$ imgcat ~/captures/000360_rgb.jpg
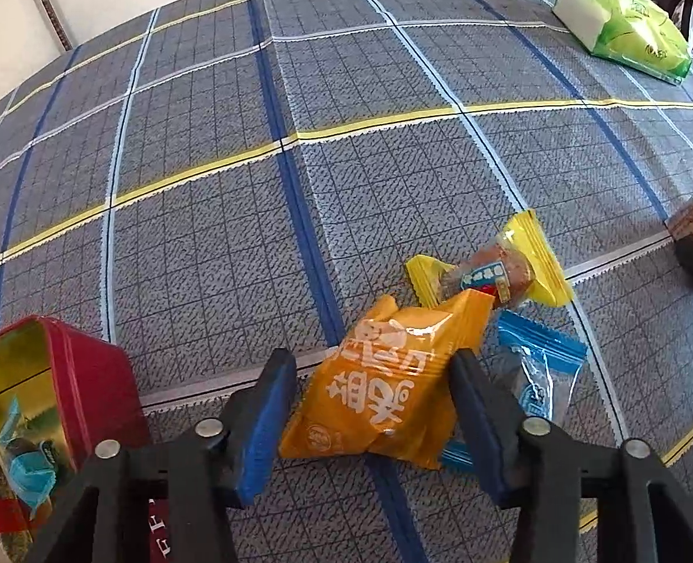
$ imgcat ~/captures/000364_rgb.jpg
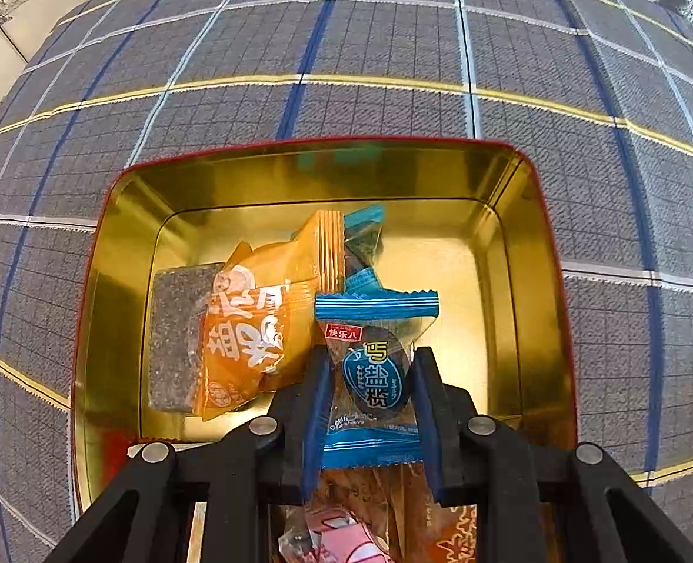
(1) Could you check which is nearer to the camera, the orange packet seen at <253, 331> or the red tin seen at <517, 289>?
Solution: The orange packet.
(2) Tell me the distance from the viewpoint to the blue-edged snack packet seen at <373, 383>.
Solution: About 0.109 m.
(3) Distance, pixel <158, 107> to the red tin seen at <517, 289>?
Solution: 0.250 m
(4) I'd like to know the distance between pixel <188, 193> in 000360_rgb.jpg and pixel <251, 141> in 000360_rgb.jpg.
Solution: That's roughly 0.044 m.
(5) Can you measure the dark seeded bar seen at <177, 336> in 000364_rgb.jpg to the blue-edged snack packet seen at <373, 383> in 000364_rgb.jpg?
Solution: It comes to 0.079 m.
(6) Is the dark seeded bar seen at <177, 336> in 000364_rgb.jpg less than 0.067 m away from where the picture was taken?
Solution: no
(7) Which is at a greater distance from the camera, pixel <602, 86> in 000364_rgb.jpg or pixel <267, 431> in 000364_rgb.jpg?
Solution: Looks like pixel <602, 86> in 000364_rgb.jpg.
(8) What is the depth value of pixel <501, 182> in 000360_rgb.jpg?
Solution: That's 0.165 m.
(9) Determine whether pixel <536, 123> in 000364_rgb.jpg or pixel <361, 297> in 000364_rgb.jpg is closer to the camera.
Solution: Pixel <361, 297> in 000364_rgb.jpg, I think.
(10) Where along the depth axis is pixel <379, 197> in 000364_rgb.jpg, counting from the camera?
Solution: Its depth is about 0.164 m.
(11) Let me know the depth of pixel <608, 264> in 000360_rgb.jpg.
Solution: Its depth is about 0.147 m.
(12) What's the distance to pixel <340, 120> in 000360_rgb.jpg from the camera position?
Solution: Looks like 0.182 m.
